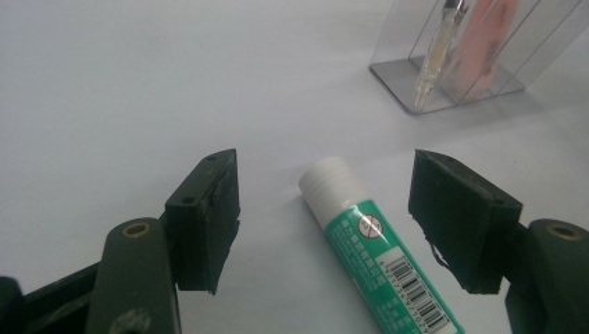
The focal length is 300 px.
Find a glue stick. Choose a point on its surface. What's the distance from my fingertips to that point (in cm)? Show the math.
Where the fingertips would meet: at (321, 172), depth ≈ 11.2 cm
Glue stick: at (410, 309), depth ≈ 10.4 cm
Forward = object depth - fingertip depth = 10.4 - 11.2 = -0.8 cm
Right of the fingertips ≈ 3.0 cm
Down from the fingertips ≈ 4.7 cm
Distance = sqrt(forward^2 + right^2 + down^2) = sqrt((-0.8)^2 + 3.0^2 + 4.7^2) = 5.6 cm
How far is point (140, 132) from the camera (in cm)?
16.0
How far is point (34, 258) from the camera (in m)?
0.115
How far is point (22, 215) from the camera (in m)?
0.124
